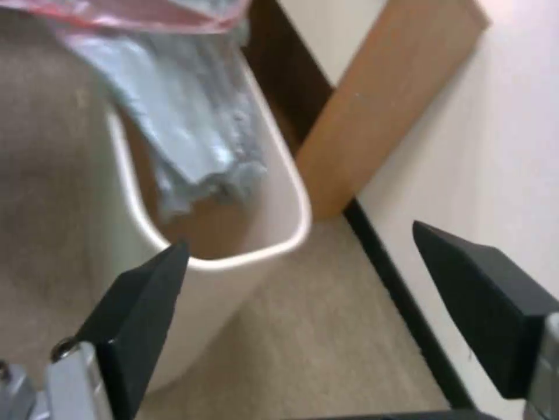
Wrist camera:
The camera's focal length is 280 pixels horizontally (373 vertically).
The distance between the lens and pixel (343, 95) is 15.8 inches.
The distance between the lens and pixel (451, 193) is 23.6 inches.
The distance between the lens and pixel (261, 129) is 10.9 inches.
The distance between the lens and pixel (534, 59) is 19.2 inches.
